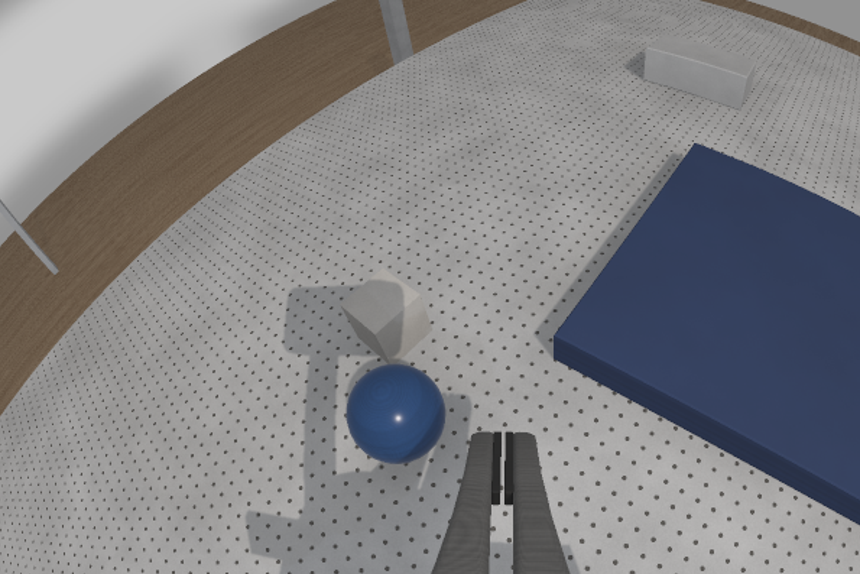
The z-distance from the camera to the block seen at (x=388, y=315) is 22 cm.
Lining my fingers up with the block seen at (x=388, y=315) takes a sideways move of 5 cm to the left.
The approach-axis offset between the TCP and the ball seen at (x=395, y=414) is 3 cm.
The fingertips would draw even with the box seen at (x=776, y=337) after a forward move of 7 cm.
The forward offset of the spot at (x=800, y=207) from the gripper's fingertips along the gripper's pointing direction is 15 cm.
